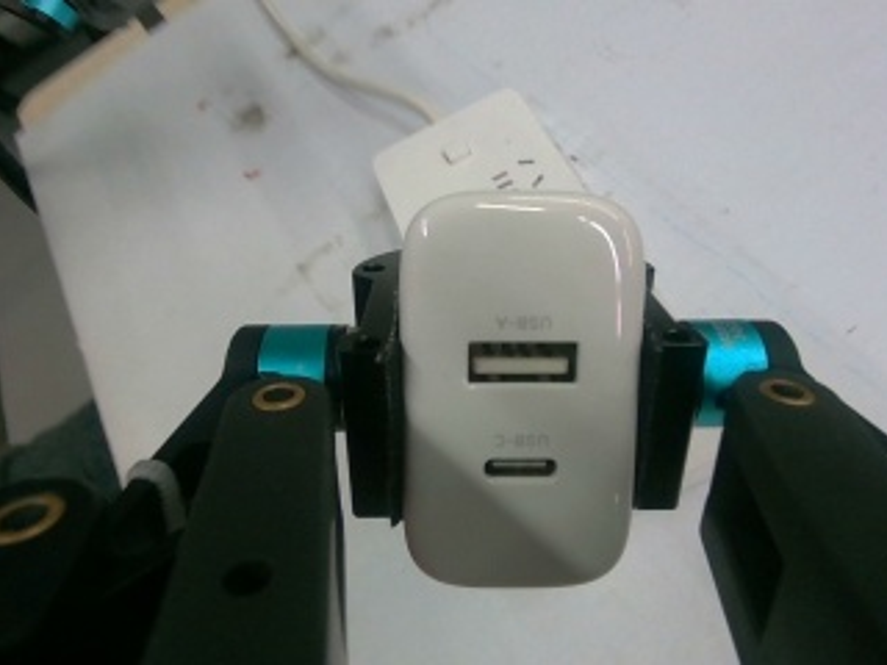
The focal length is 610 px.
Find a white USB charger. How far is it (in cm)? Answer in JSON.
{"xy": [519, 378], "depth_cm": 8.6}
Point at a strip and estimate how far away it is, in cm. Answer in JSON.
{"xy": [472, 156], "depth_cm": 30.1}
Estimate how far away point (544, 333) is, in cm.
8.5
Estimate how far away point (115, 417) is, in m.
0.33
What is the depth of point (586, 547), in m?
0.09
